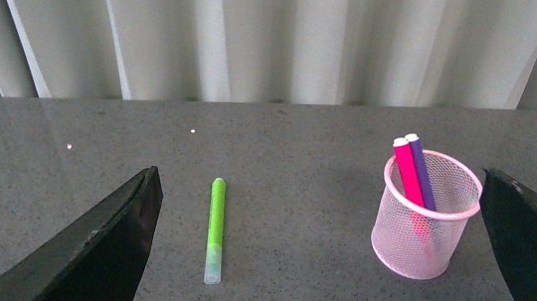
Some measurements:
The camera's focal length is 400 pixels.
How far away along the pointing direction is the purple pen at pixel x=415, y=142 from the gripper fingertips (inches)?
9.0 inches
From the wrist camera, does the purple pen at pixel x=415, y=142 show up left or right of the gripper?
Right
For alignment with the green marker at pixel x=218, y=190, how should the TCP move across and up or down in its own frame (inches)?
Left 3.3 inches and down 10.0 inches
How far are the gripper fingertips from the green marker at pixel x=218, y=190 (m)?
0.384 metres
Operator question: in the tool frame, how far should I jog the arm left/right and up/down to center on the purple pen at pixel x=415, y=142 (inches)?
Right 4.7 inches and down 6.0 inches
